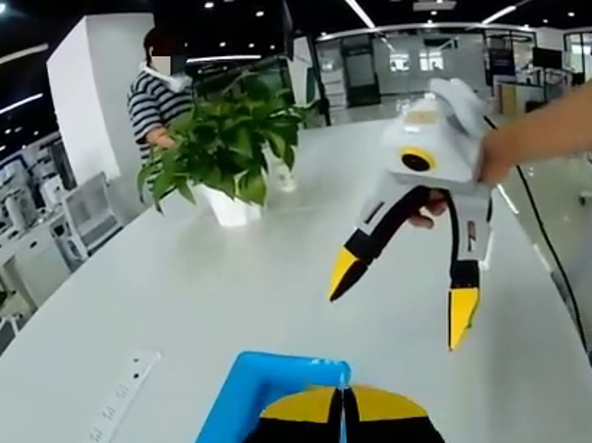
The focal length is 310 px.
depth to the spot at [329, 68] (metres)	5.85
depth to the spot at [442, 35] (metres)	4.66
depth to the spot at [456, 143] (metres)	0.19
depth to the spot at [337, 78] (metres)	5.90
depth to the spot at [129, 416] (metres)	0.30
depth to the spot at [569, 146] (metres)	0.20
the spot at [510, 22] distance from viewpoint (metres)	3.80
